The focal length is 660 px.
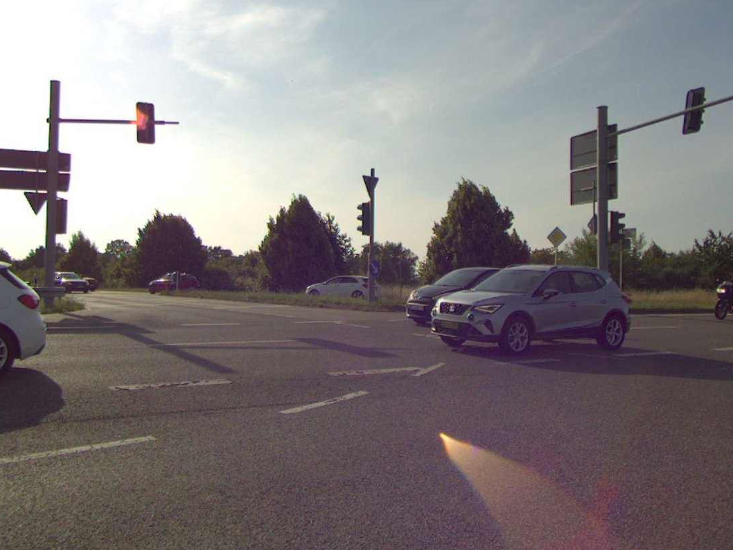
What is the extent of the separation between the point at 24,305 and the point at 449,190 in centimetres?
3964

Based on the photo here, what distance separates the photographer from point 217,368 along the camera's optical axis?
8.69m

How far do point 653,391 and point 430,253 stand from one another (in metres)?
35.7

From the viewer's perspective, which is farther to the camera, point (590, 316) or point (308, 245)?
point (308, 245)

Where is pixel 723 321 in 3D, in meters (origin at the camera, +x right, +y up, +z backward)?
(10.03, -1.24, -20.19)

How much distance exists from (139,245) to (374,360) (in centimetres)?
5355

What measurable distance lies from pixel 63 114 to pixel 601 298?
17.4m

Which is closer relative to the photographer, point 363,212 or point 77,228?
point 363,212

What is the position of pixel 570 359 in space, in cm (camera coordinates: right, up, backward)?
(320, -128, -1105)

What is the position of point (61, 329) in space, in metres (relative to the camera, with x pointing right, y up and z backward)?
(-3.71, -0.64, -7.73)

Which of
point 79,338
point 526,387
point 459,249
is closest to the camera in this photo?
point 79,338

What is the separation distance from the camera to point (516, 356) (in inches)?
437

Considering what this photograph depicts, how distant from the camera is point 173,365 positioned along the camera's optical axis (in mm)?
8560

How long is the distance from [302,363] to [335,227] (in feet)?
200

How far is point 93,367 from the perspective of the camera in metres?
8.15

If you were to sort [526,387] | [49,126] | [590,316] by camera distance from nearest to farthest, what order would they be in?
[526,387], [590,316], [49,126]

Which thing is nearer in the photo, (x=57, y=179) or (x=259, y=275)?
(x=57, y=179)

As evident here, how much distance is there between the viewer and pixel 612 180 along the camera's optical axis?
25.7 metres

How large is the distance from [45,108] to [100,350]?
14312 mm

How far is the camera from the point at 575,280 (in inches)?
532

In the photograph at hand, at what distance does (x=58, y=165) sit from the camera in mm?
21164

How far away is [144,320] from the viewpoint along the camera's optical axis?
14.6 m

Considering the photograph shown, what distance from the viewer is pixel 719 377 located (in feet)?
32.1
